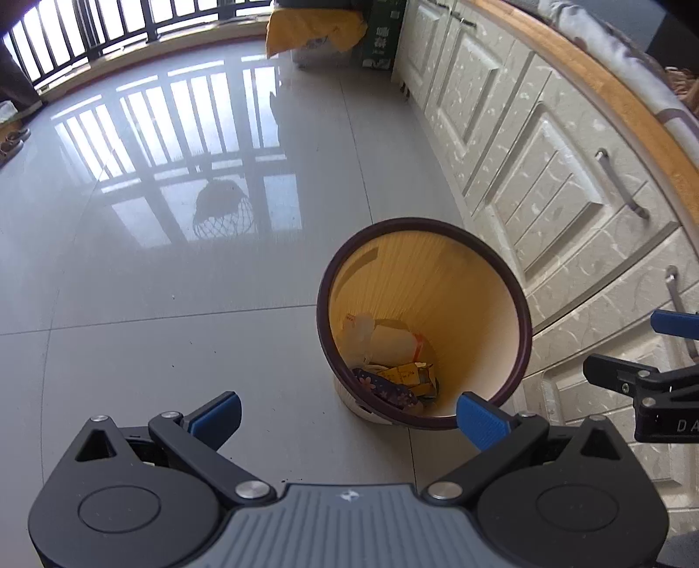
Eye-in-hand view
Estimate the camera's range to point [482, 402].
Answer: 4.8 in
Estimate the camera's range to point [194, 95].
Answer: 35.0 in
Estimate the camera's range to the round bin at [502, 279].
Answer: 14.5 in
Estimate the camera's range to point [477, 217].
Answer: 24.0 in
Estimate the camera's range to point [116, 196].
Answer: 26.8 in
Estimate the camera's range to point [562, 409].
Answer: 15.7 in
